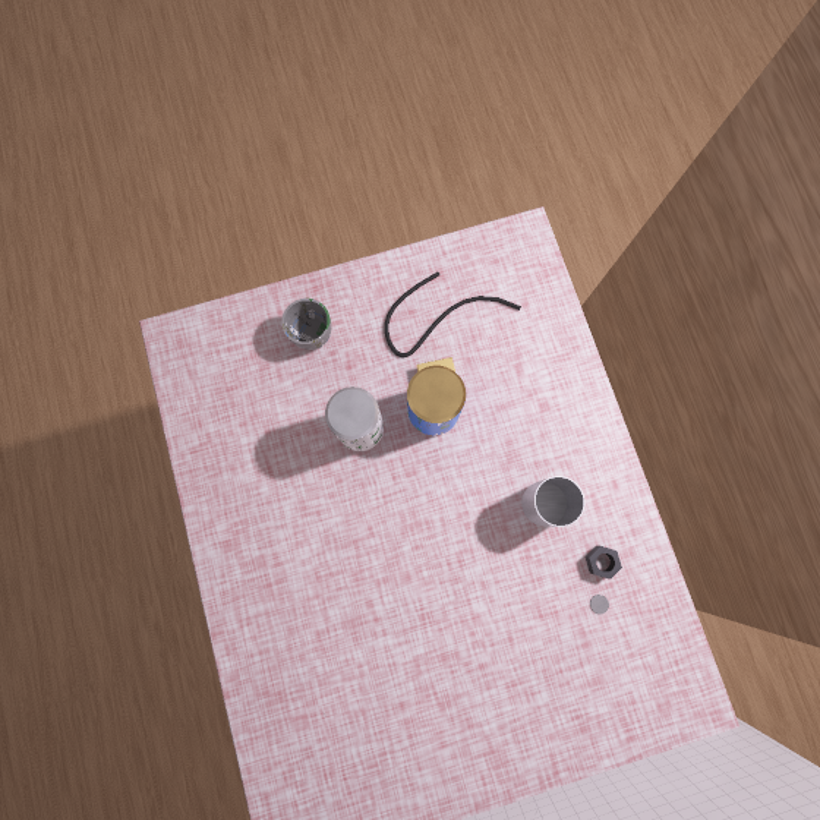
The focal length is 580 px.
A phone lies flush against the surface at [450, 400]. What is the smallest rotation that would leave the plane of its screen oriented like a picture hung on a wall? 90 degrees
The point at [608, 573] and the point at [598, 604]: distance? 4.6 cm
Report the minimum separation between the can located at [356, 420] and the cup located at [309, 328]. 9.2 cm
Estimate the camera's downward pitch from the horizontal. 79 degrees
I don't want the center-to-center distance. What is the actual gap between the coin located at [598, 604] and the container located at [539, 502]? 10.6 cm
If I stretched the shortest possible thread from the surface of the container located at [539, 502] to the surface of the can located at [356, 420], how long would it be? 21.2 cm
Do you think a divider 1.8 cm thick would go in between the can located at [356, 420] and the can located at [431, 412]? yes
